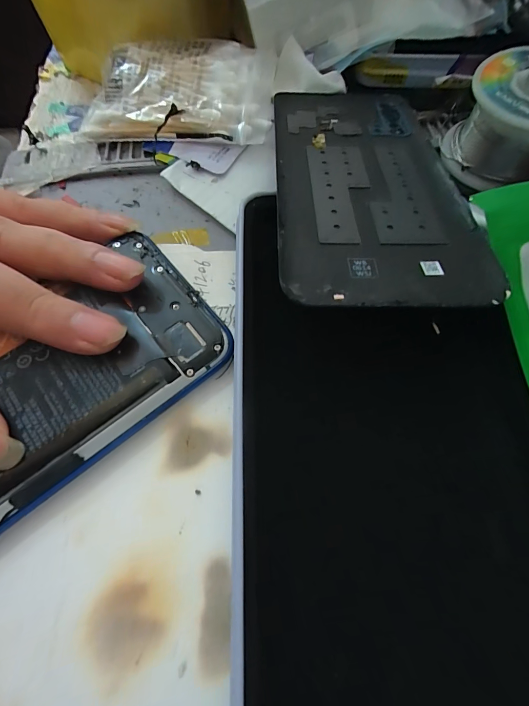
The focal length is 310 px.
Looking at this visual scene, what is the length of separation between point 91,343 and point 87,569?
0.226 feet

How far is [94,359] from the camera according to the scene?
0.11 metres

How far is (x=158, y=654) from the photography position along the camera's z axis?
0.09 m

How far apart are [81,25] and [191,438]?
0.27m

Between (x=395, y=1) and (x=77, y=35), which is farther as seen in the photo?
(x=77, y=35)

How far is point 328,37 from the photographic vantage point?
0.18 meters

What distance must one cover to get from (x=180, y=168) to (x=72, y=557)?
6.65 inches

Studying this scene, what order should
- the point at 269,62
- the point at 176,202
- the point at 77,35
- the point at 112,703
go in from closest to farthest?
the point at 112,703
the point at 176,202
the point at 269,62
the point at 77,35

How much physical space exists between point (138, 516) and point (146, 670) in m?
0.04

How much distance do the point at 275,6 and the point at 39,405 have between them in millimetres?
231

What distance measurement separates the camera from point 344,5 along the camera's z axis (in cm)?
16.8

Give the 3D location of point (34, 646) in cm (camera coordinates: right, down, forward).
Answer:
(-6.4, 8.1, 8.4)

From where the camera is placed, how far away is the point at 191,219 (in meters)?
0.15

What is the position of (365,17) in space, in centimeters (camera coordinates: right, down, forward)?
(5.7, -18.9, 17.2)

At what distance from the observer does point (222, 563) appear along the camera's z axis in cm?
9.3

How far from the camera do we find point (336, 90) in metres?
0.18

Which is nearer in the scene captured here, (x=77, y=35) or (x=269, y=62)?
(x=269, y=62)

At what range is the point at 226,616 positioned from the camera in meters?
0.09

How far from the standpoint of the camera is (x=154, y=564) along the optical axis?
0.303ft

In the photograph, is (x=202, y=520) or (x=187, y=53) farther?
(x=187, y=53)

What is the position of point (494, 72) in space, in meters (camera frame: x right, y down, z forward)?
(0.101, -0.123, 0.134)

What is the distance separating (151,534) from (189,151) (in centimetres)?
17.3

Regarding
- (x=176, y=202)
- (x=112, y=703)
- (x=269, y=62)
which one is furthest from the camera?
(x=269, y=62)
